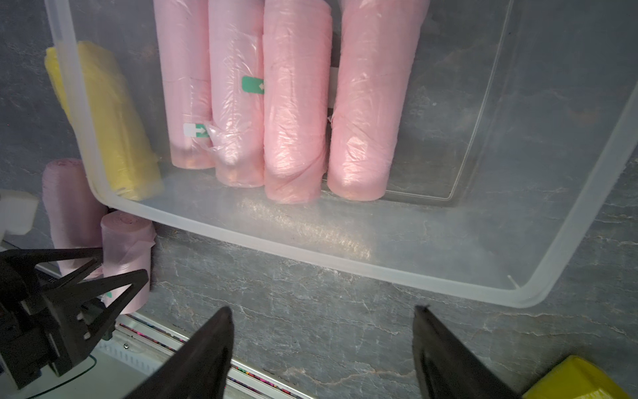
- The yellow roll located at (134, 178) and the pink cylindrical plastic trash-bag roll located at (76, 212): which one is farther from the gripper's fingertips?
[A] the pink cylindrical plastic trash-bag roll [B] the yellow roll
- [A]
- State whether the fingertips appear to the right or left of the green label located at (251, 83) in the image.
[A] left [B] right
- [B]
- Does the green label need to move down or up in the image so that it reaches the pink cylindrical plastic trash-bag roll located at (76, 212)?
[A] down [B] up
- [A]
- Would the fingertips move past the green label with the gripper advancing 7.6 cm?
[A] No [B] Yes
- [A]
